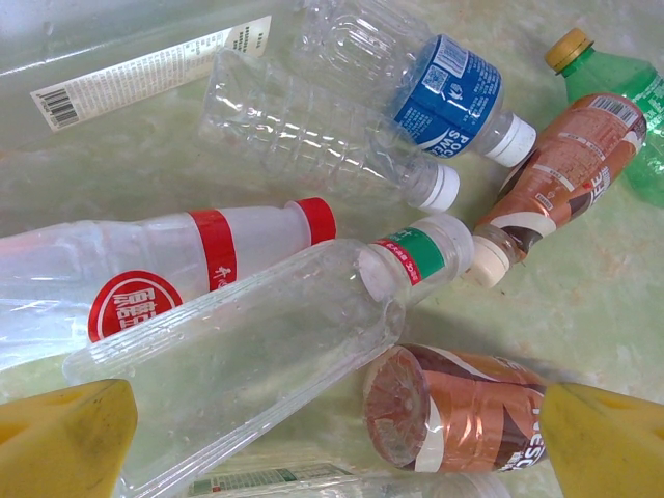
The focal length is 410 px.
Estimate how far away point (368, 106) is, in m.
0.248
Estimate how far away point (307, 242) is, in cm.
21.2
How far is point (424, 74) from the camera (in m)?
0.230
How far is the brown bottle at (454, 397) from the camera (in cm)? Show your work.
Physical size ≈ 5.2 cm
Opposite edges: (454, 354), (454, 471)
Size in pixels = 471 - 354 = 117 px
Depth = focal length * physical size / size in pixels = 410 * 5.2 / 117 = 18.2 cm
